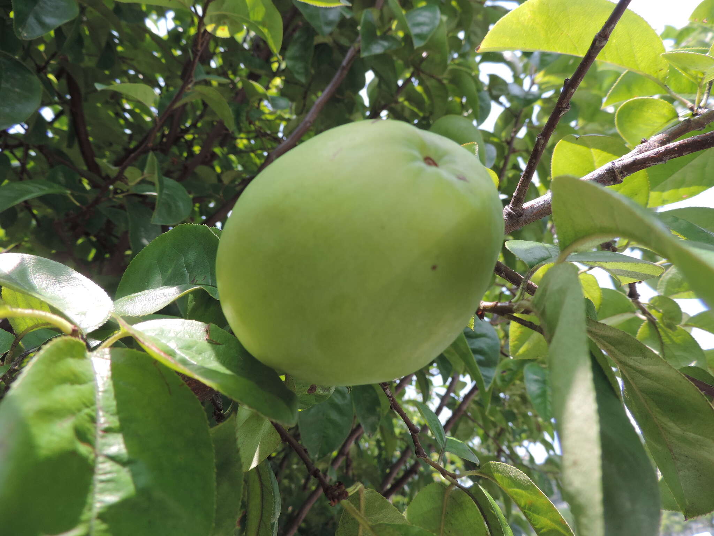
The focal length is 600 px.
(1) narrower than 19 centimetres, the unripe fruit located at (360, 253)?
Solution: yep
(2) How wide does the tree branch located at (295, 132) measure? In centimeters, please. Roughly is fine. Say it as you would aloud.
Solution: one centimetre
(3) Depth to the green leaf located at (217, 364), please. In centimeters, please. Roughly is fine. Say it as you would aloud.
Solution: nineteen centimetres
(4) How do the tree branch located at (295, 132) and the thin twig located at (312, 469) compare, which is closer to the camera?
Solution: the thin twig
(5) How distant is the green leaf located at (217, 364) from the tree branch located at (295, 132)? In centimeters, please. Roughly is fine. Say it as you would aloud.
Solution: thirty-eight centimetres
